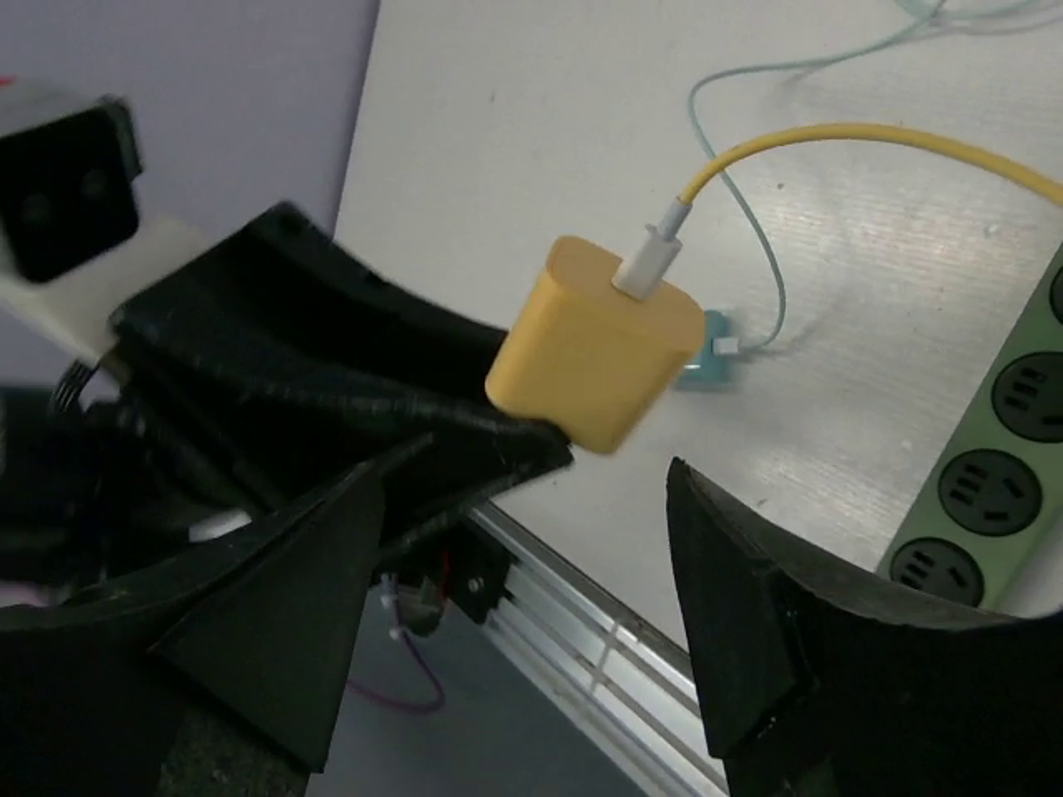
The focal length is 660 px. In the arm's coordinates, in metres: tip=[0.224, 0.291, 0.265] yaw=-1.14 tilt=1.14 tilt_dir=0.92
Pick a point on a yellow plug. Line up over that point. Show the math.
Yellow plug: at (588, 356)
Going straight down, the gripper lands at: (895, 452)
Offset right in the image: about 0.007 m (as if seen from straight overhead; perspective puts the point's pixel left of the landing spot)
Offset up in the image: about 0.029 m
Image right, in the arm's axes = (cos(yaw), sin(yaw)) = (cos(-1.14), sin(-1.14)) = (0.418, -0.909)
Image up, in the arm's axes = (-sin(yaw), cos(yaw)) = (0.909, 0.418)
Move = offset right * image right + offset up * image up = 0.007 * (0.418, -0.909) + 0.029 * (0.909, 0.418) = (0.029, 0.006) m
New position = tip + move = (0.224, 0.291) + (0.029, 0.006) = (0.253, 0.297) m
Length of the move = sqrt(0.029^2 + 0.006^2) = 0.030 m
Lined up already (within 0.02 m)? 0.030 >= 0.02, so no
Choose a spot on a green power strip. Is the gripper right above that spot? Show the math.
Green power strip: at (987, 505)
Going straight down, the gripper lands at: (895, 452)
Offset right in the image: about 0.045 m
Offset up in the image: about -0.020 m
Image right, in the arm's axes = (cos(yaw), sin(yaw)) = (cos(-1.14), sin(-1.14)) = (0.418, -0.909)
Image up, in the arm's axes = (-sin(yaw), cos(yaw)) = (0.909, 0.418)
Move = offset right * image right + offset up * image up = 0.045 * (0.418, -0.909) + (-0.020) * (0.909, 0.418) = (0.001, -0.049) m
New position = tip + move = (0.224, 0.291) + (0.001, -0.049) = (0.225, 0.242) m
Length of the move = sqrt(0.001^2 + (-0.049)^2) = 0.049 m
Lined up (within 0.02 m)? 0.049 >= 0.02, so no
